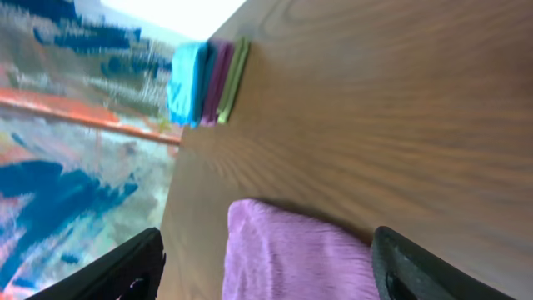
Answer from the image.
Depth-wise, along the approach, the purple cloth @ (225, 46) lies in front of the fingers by 16.7 inches.
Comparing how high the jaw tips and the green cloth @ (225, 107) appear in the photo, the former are lower.
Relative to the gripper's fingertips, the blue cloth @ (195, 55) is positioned 4.6 inches to the left, 1.0 inches up and 15.9 inches forward.
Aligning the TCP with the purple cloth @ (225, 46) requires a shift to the left.
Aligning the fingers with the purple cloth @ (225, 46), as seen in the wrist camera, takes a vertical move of 1.5 inches up.
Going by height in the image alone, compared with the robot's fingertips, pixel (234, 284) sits lower.
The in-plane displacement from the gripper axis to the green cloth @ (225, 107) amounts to 2.8 inches to the left and 2.4 inches down.
